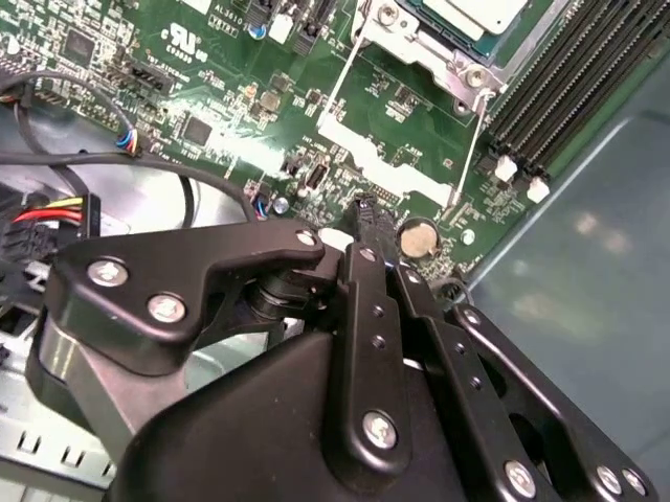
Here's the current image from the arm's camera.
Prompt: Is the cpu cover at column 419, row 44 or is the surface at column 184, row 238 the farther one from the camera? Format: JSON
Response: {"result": "cpu cover at column 419, row 44"}

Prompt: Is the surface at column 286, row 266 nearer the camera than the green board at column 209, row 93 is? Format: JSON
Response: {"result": true}

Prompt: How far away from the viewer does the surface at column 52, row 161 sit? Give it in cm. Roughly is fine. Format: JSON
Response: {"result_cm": 18}

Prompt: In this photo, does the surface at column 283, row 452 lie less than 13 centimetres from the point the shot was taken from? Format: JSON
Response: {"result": true}

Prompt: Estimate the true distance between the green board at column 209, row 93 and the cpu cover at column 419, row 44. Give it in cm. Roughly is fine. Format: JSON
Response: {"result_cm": 9}

